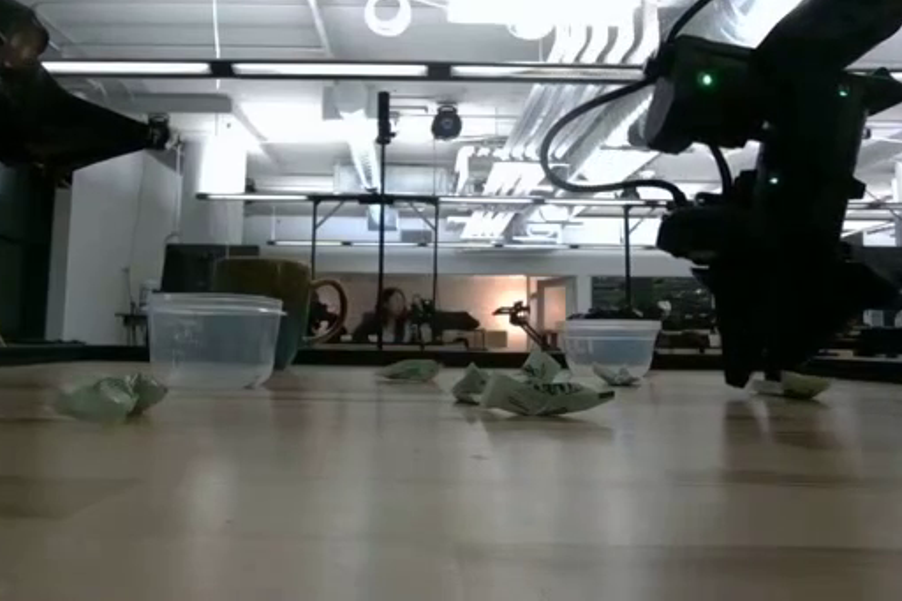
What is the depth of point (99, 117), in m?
0.408
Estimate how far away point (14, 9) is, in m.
0.399
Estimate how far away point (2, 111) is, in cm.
38.1
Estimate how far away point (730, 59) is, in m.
0.387
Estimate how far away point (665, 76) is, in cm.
40.5
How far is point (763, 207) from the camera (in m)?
0.379
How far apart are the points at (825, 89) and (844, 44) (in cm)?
3.3
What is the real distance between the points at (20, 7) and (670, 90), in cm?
44.9
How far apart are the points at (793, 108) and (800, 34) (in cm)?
4.5
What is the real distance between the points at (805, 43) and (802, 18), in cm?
1.6
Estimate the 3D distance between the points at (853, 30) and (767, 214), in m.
0.120
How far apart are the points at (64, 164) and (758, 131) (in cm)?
49.7
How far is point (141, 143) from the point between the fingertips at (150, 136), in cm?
1.4
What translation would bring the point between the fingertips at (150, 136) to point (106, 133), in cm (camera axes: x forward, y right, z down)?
-2.8, -1.9, 0.5
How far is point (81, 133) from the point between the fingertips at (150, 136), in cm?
4.9
